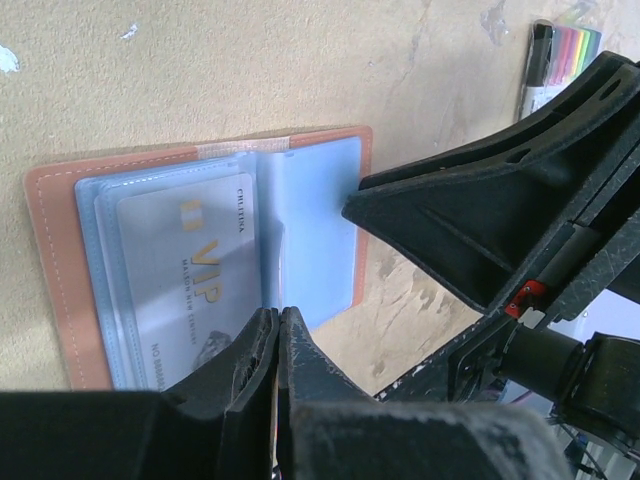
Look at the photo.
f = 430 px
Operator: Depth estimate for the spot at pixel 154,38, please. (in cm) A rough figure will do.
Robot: 14 cm
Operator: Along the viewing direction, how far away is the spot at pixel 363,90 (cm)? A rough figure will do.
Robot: 21 cm
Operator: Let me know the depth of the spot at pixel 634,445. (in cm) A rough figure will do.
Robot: 33 cm
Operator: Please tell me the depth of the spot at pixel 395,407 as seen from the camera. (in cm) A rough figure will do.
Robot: 3 cm
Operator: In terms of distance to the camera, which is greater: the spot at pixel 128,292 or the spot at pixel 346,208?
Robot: The spot at pixel 346,208
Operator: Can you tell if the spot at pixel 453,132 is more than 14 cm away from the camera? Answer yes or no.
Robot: Yes
